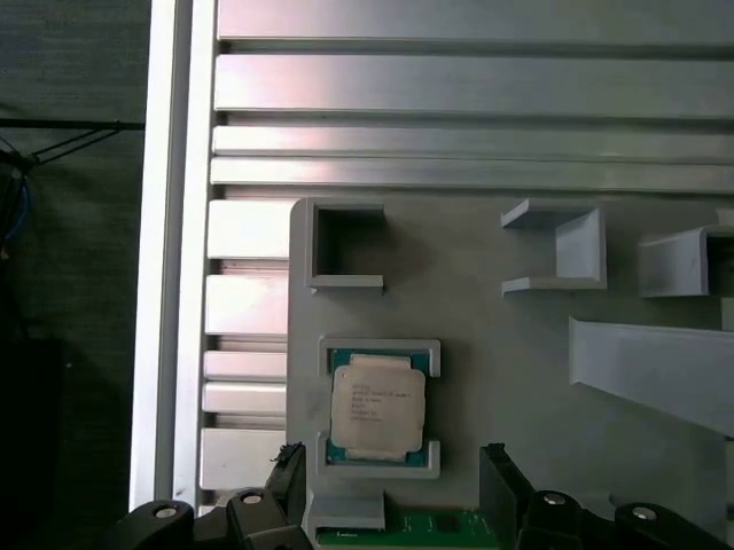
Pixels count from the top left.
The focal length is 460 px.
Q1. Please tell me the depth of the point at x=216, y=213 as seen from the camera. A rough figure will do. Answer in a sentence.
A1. The point at x=216, y=213 sits about 241 mm away.

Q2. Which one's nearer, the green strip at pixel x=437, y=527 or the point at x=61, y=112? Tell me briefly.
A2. Closer: the green strip at pixel x=437, y=527

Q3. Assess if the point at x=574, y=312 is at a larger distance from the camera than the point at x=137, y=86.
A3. Nope

